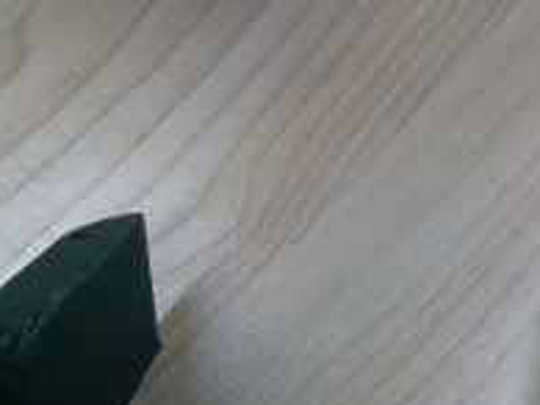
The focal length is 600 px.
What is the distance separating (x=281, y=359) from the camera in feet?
0.330

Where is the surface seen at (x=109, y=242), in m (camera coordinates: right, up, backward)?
(-0.021, -0.006, -0.083)

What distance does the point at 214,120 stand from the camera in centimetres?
12.7

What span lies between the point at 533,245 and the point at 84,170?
87 millimetres

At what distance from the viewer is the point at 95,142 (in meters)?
0.127

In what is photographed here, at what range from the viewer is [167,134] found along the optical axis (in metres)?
0.126

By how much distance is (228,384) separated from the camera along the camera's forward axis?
0.326 feet

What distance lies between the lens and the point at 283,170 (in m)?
0.119

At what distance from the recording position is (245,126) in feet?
0.411

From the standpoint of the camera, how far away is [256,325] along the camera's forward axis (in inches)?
4.10

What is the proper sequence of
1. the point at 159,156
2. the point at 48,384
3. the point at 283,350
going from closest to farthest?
the point at 48,384, the point at 283,350, the point at 159,156

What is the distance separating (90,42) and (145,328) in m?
0.073

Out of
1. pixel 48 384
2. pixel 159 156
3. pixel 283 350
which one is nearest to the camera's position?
pixel 48 384

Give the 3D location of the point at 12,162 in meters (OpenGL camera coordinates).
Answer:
(-0.050, 0.008, -0.126)

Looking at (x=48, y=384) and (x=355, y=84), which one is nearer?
(x=48, y=384)

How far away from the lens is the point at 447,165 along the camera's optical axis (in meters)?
0.116

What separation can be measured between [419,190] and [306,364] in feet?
0.131

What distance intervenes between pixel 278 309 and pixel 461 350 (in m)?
0.032

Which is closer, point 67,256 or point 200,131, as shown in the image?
point 67,256

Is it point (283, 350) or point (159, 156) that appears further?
point (159, 156)

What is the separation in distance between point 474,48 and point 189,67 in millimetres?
62

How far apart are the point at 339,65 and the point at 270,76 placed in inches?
0.59

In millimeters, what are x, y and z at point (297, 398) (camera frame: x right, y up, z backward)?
(5, -32, -97)
